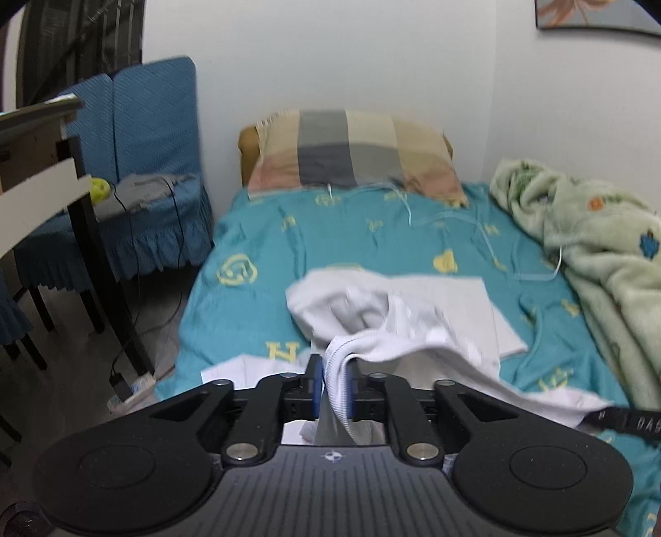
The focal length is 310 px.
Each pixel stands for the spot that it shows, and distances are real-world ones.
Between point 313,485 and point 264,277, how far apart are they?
1.541 ft

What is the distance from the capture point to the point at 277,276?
0.509m

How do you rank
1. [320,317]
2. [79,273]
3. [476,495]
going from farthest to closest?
[79,273]
[320,317]
[476,495]

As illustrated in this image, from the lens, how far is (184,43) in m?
0.829

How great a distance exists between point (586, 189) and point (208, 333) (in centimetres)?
81.1

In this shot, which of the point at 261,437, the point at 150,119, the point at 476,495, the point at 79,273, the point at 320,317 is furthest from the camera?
the point at 150,119

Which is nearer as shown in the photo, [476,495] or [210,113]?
[476,495]

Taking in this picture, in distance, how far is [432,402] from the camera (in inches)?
3.62

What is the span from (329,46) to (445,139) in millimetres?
607

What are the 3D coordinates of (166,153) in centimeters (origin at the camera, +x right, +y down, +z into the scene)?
(-66.6, -52.4, 101.0)

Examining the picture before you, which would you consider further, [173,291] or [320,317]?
[173,291]

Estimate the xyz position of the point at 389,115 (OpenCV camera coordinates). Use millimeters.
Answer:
(209, -639, 1020)

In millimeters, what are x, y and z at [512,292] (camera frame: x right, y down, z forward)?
(336, 13, 511)

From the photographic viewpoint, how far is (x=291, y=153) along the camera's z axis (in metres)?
0.910

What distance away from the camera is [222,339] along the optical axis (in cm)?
38.9

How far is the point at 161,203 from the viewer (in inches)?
30.62

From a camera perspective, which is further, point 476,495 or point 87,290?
point 87,290

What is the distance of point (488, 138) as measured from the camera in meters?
1.218

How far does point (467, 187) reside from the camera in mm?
1023

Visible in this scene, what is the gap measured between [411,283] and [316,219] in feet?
1.093

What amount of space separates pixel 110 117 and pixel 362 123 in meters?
0.991

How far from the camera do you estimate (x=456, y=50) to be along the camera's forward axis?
38.24 inches

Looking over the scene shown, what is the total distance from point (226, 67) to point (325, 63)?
1.276 feet
